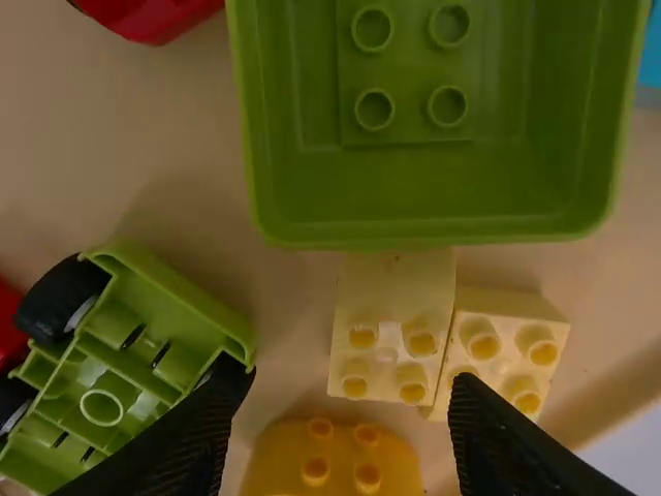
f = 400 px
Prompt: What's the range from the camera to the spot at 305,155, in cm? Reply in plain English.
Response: Seen from the camera, the spot at 305,155 lies at a depth of 9.8 centimeters.

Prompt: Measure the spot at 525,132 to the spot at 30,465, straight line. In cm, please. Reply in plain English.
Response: The estimated distance from the spot at 30,465 to the spot at 525,132 is 18.1 centimeters.

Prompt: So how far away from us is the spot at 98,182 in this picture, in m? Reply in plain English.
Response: The range from the camera to the spot at 98,182 is 0.126 meters.

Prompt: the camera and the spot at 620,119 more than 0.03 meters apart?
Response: Yes.

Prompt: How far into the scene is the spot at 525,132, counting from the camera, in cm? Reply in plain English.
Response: The spot at 525,132 lies at roughly 9.4 centimeters from the camera.

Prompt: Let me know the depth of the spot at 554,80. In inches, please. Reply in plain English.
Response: The depth of the spot at 554,80 is 3.3 inches.

